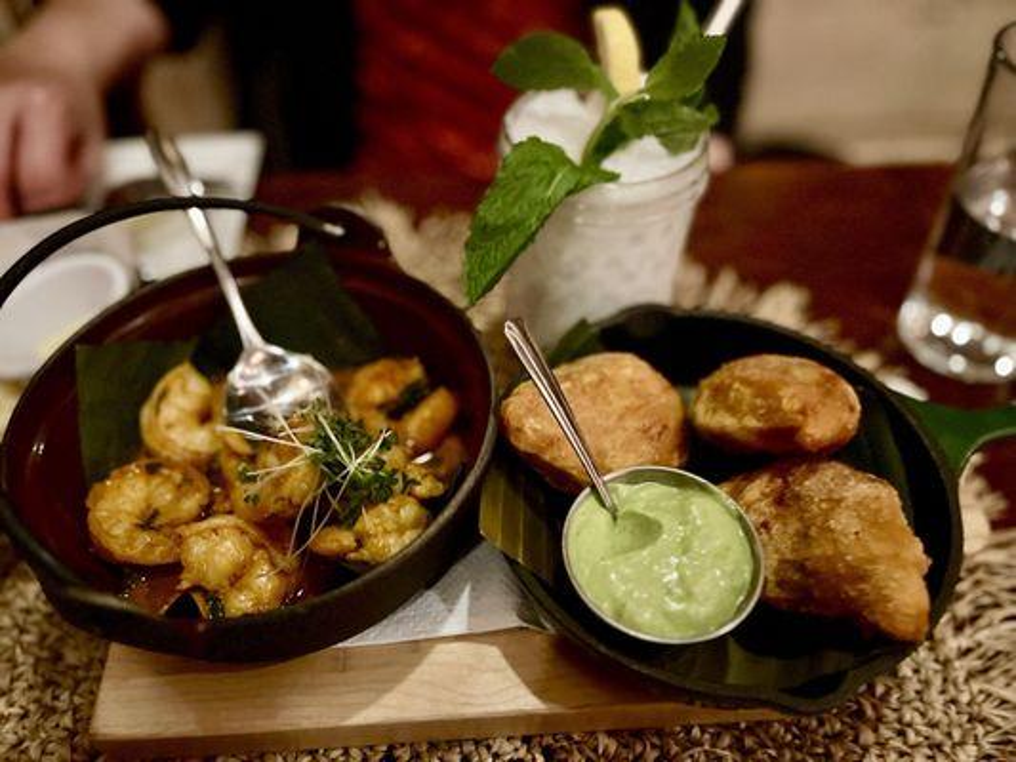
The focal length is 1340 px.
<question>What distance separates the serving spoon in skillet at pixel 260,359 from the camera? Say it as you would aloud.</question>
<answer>Fifty-one centimetres</answer>
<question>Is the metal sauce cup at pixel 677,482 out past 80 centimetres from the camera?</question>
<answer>No</answer>
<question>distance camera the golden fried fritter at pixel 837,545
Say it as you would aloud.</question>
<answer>Forty-four centimetres</answer>
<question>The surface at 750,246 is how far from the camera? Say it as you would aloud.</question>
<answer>Sixty-three centimetres</answer>
